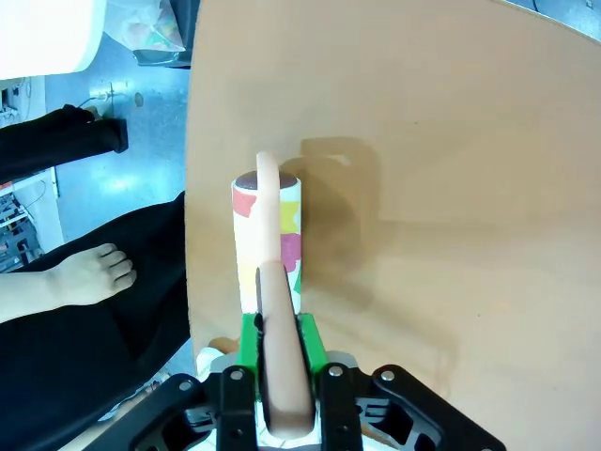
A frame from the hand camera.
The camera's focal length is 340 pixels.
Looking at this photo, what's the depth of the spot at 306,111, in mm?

221

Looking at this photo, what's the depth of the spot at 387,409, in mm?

98

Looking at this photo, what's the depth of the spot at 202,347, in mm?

415

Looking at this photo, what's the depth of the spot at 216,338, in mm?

392

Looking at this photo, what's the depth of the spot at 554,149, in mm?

144

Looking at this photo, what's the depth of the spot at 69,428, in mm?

425

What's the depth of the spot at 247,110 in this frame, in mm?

247

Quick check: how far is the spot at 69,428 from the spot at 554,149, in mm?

726

